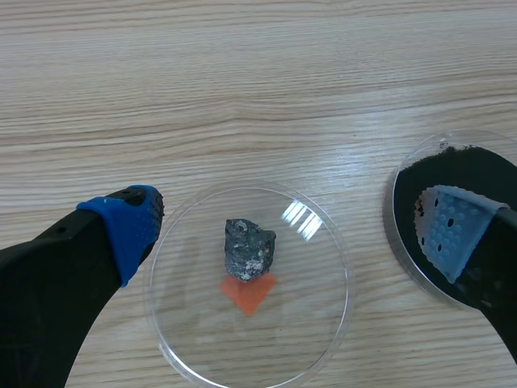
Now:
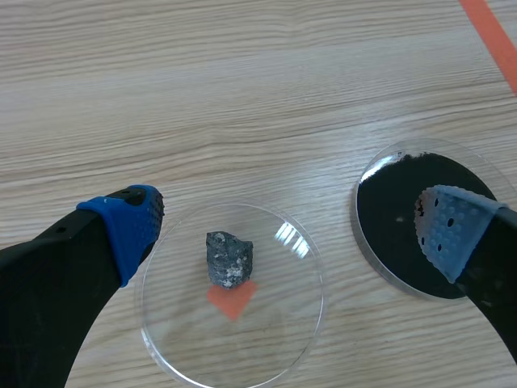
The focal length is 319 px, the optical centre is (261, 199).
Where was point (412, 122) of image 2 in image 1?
[458, 110]
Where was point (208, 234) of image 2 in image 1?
[228, 221]
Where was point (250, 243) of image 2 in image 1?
[273, 234]
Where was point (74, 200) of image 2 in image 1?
[81, 172]
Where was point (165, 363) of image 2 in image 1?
[173, 356]
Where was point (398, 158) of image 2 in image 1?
[440, 149]
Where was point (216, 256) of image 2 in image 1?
[235, 246]
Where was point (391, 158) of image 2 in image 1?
[432, 149]
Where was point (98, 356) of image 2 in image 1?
[102, 343]
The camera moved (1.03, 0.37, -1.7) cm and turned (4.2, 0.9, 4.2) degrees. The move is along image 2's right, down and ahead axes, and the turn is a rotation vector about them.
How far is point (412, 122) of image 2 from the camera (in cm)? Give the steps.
Match in image 1: (458, 110)
Lens distortion: small
Corrected for the turn = (458, 110) rotated by (-4.2, -0.9, -4.2) degrees = (442, 122)
Disparity in x = 442 - 412 = 30 px
Pixels from centre = 442 - 261 = 181 px
Depth = (focal length × move right - pixels from centre × move ahead) / disparity = (319 × 1.03 - 181 × (-1.7)) / 30 = (328.57 - (-307.7)) / 30 = 636.27 / 30 = 21.2 cm
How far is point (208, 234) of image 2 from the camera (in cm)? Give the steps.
Match in image 1: (228, 221)
Lens distortion: small
Corrected for the turn = (228, 221) rotated by (-4.2, -0.9, -4.2) degrees = (225, 247)
Disparity in x = 225 - 208 = 17 px
Pixels from centre = 225 - 261 = -36 px
Depth = (focal length × move right - pixels from centre × move ahead) / disparity = (319 × 1.03 - (-36) × (-1.7)) / 17 = (328.57 - 61.2) / 17 = 267.37 / 17 = 15.7 cm
